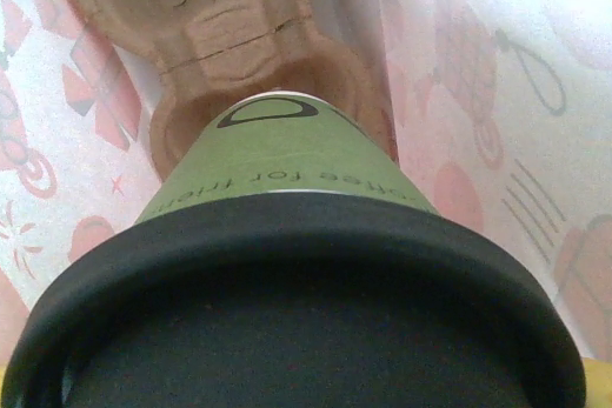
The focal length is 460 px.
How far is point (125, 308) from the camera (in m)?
0.060
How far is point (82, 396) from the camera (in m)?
0.060
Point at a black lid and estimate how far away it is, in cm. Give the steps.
Location: (470, 380)
Edge pixels: (22, 333), (567, 333)
Size in the image = 567 − 22 = 545 px
Physical size ≈ 7.1 cm
Distance = focal length × physical size / size in the image = 460 × 7.1 / 545 = 6.0 cm
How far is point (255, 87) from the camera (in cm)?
15.1
